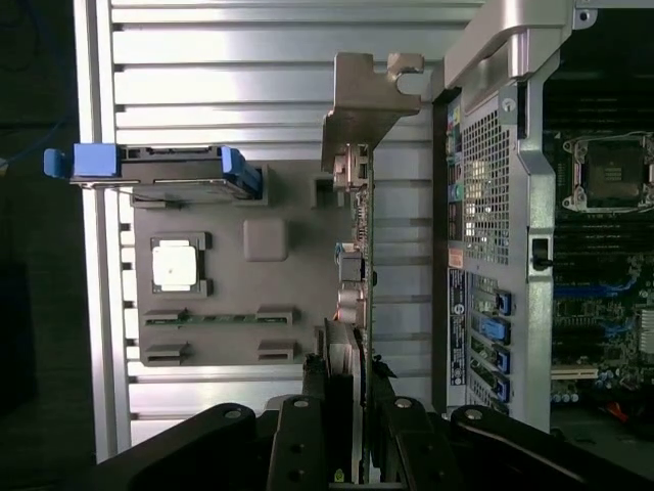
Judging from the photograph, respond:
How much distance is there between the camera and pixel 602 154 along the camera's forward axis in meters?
0.39

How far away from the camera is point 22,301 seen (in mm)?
1255

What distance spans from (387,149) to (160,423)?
0.37 meters

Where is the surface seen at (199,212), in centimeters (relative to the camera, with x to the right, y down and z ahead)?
(-12.6, -3.8, 40.1)

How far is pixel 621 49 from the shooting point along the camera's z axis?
0.32 metres

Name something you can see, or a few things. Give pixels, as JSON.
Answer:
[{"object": "gpu", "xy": [360, 267]}]

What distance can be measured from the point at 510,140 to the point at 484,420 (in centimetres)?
22.2

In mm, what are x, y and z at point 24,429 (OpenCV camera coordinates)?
(-968, 573, 1275)

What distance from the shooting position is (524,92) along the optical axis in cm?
25.9

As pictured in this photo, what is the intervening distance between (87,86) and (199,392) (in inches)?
13.08

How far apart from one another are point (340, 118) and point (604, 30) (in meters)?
0.28

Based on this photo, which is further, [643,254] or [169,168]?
[643,254]

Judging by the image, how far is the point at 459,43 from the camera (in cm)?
31.7

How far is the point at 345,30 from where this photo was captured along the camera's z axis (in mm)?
402

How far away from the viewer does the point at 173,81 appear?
1.322 ft

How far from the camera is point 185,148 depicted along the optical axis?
25.7 cm

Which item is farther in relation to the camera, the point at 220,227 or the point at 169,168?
the point at 220,227

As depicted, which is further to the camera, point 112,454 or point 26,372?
point 26,372
